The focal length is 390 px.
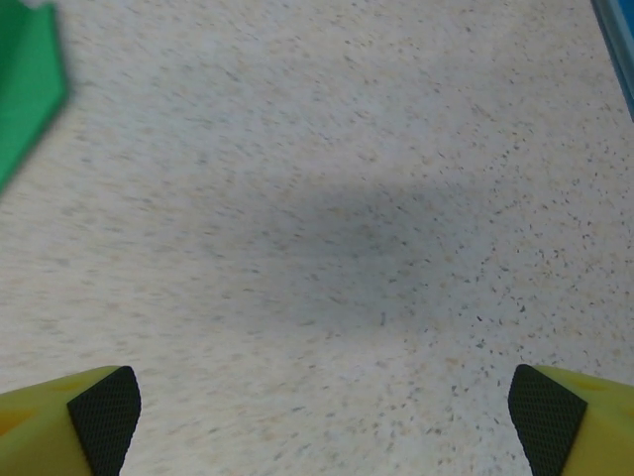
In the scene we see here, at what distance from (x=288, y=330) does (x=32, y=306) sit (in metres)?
0.145

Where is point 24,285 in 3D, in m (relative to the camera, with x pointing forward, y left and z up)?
(0.220, 0.169, -0.025)

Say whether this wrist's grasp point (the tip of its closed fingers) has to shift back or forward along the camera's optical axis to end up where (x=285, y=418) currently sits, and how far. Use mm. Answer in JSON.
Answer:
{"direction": "forward", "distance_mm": 113}

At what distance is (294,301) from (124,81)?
0.197m

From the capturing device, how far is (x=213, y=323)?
22.0 cm

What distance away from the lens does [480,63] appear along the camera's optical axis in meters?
0.296

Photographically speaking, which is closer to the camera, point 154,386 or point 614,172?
point 154,386

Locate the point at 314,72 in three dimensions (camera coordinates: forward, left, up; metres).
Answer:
(0.283, 0.003, 0.124)

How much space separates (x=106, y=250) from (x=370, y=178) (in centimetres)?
17.0

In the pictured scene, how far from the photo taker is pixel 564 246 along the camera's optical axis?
249mm

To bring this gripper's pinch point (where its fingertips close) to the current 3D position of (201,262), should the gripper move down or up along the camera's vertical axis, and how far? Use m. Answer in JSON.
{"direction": "up", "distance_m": 0.023}

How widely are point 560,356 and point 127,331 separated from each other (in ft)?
0.818

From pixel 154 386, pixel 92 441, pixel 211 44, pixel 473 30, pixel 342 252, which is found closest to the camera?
pixel 92 441

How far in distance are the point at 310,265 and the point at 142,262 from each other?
0.100m

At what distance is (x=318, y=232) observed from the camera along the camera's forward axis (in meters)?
0.242

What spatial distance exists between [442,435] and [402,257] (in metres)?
0.101

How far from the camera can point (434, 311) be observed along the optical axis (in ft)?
0.754

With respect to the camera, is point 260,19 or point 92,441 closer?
point 92,441

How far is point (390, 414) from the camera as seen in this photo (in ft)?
0.687

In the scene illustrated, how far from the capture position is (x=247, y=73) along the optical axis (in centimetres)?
27.9

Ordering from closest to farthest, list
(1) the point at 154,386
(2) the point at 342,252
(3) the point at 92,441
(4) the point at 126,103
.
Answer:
(3) the point at 92,441, (1) the point at 154,386, (2) the point at 342,252, (4) the point at 126,103

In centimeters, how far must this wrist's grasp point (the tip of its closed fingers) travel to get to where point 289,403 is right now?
12.8

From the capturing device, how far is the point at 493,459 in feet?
0.672

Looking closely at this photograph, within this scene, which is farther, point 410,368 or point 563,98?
point 563,98

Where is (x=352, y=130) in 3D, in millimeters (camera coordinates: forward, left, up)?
(269, -23, 77)

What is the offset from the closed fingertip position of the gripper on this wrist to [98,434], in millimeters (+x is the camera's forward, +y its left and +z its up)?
(-15, 46, -5)

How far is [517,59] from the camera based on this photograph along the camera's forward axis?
0.300 m
